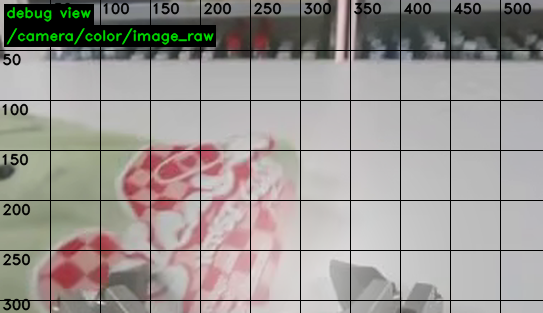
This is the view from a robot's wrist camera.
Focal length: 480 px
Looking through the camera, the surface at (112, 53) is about 1.41 m away.
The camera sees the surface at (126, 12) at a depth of 1.32 m.
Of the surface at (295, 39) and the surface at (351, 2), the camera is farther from the surface at (295, 39).
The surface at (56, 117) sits 0.42 m from the camera.
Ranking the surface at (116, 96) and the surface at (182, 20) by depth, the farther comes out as the surface at (182, 20).
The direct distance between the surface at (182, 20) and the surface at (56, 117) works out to 1.22 m.
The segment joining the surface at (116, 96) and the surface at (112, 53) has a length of 1.02 m.
